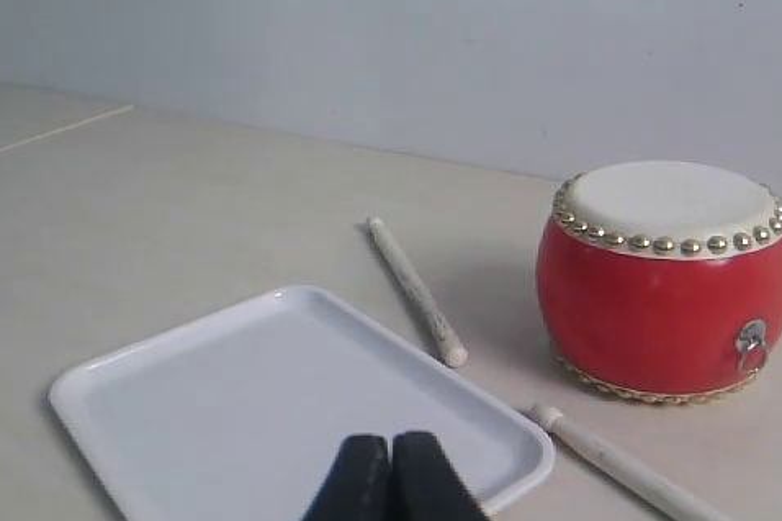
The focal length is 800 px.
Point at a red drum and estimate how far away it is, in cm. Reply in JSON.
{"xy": [663, 280], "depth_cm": 41.0}
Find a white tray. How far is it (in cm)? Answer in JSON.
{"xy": [272, 423], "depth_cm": 46.0}
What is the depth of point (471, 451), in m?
0.43
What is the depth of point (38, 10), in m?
1.13
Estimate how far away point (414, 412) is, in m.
0.46
